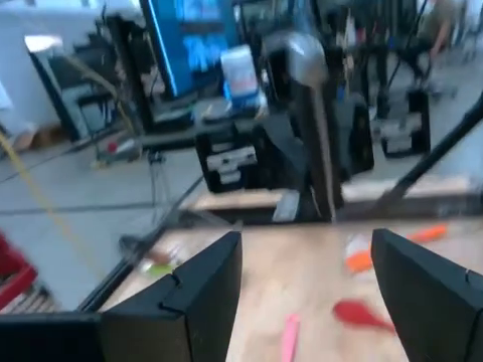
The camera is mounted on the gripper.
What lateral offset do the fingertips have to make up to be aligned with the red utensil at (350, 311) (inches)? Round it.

right 4

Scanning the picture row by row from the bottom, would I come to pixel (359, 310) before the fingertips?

yes

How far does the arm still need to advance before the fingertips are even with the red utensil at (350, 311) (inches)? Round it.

11

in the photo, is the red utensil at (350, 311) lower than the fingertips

yes

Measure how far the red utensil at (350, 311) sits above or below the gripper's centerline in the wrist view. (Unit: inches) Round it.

down 11

